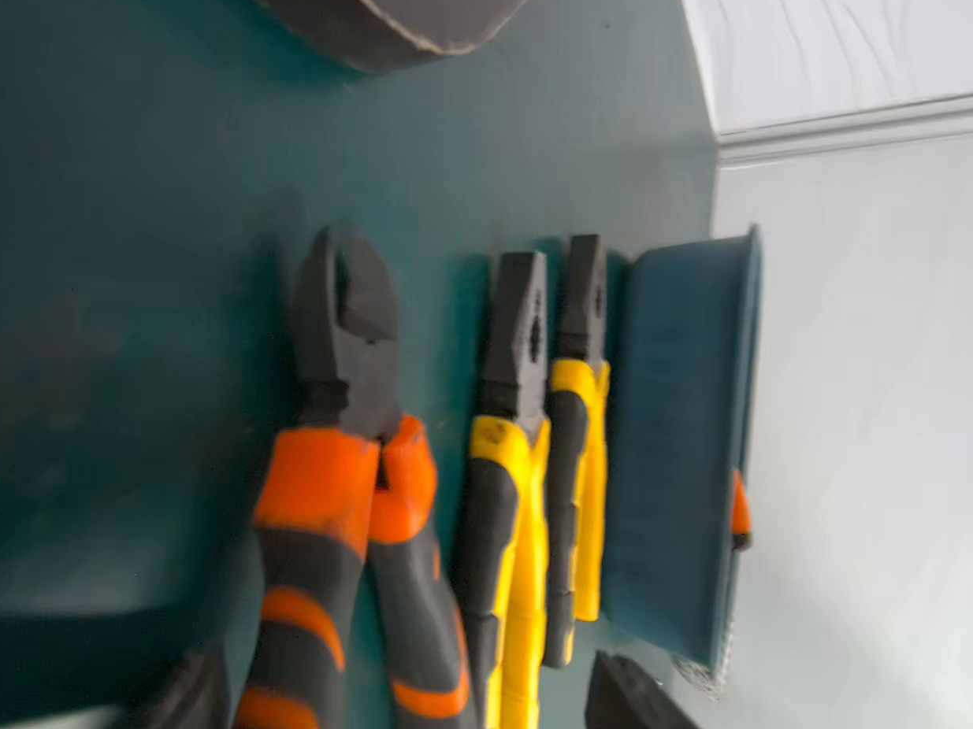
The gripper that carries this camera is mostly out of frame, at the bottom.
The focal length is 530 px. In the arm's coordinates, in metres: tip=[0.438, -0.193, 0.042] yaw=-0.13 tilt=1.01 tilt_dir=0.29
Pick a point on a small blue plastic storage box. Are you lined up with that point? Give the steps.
Small blue plastic storage box: at (676, 435)
Going straight down, the gripper lands at: (290, 629)
Offset right in the picture: about 0.238 m
Offset up in the picture: about 0.003 m
Picture right, in the arm's axes = (cos(yaw), sin(yaw)) = (cos(-0.13), sin(-0.13)) = (0.992, -0.130)
Picture up, in the arm's axes = (-sin(yaw), cos(yaw)) = (0.130, 0.992)
Move = offset right * picture right + offset up * picture up = 0.238 * (0.992, -0.130) + 0.003 * (0.130, 0.992) = (0.236, -0.028) m
Goal = tip + move = (0.438, -0.193) + (0.236, -0.028) = (0.674, -0.221) m
Length of the move = sqrt(0.236^2 + (-0.028)^2) = 0.238 m
Lined up (within 0.02 m)? 0.238 >= 0.02, so no
